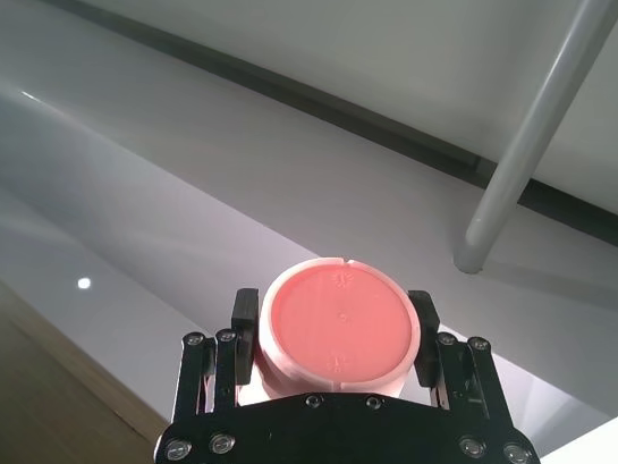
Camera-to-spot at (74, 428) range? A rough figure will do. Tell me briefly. 1.15 metres or so.
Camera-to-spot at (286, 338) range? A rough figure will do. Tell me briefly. 0.14 metres or so.
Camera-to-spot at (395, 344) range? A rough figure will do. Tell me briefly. 0.15 metres or so.
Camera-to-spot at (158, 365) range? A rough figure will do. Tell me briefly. 1.19 metres or so.
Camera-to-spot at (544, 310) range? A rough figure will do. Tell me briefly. 0.70 metres or so.
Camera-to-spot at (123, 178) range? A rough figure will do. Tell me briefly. 1.00 metres or so.
